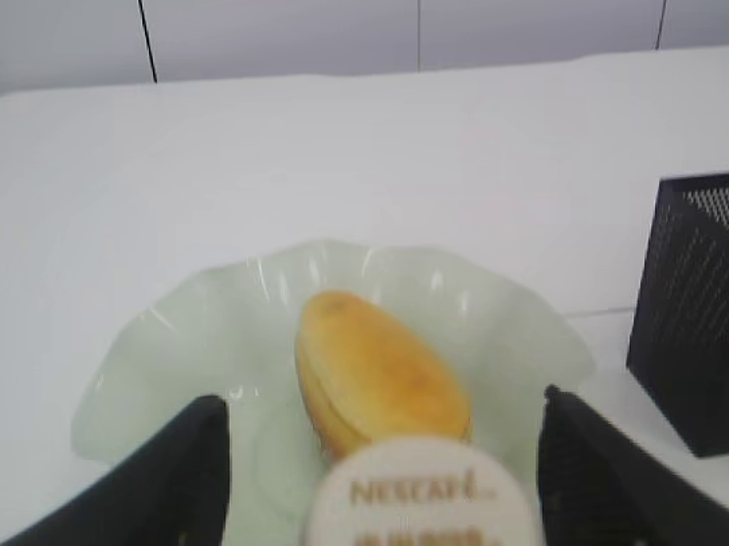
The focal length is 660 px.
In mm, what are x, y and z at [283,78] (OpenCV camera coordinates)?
(-112, -272, 924)

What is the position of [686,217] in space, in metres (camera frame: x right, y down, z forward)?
(0.143, -0.024, 0.293)

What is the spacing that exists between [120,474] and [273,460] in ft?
0.770

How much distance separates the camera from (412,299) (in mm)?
368

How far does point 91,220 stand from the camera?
1.819 ft

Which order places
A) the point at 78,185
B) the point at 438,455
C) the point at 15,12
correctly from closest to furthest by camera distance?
the point at 438,455, the point at 78,185, the point at 15,12

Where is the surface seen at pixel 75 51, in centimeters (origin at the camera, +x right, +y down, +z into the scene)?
(-41.1, -31.6, 95.2)

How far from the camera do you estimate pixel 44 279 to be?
477mm

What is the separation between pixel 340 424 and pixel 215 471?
16.5 cm

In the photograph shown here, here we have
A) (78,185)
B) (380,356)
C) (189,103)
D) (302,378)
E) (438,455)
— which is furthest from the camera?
(189,103)

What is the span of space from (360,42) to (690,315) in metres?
0.817

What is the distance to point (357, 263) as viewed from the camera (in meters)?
0.377

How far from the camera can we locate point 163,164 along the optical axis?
65.5 centimetres

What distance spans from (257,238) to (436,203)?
154 mm

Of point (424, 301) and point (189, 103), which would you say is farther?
point (189, 103)

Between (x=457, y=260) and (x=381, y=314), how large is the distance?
7.7 centimetres

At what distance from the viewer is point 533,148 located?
65.3 centimetres

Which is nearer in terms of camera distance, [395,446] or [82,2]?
[395,446]

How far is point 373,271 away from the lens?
1.231 feet

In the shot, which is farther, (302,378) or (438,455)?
(302,378)

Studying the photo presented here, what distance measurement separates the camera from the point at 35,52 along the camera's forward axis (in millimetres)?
945

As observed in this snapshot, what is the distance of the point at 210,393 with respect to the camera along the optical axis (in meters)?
0.335
